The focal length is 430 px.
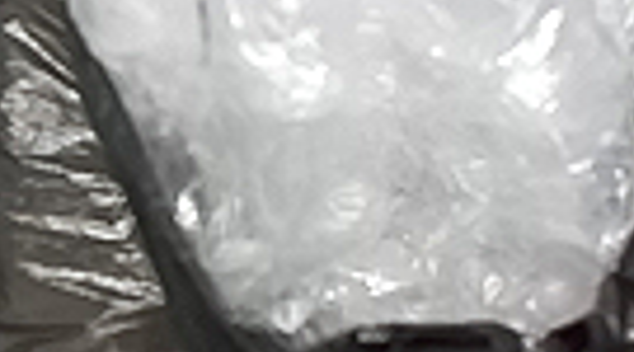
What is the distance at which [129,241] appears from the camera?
153 millimetres

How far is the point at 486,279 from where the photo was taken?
13.4 cm

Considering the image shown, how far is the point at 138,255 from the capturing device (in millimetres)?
152

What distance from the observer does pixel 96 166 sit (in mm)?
154

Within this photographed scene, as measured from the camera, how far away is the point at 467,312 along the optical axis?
0.135 m

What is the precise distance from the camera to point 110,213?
0.503ft
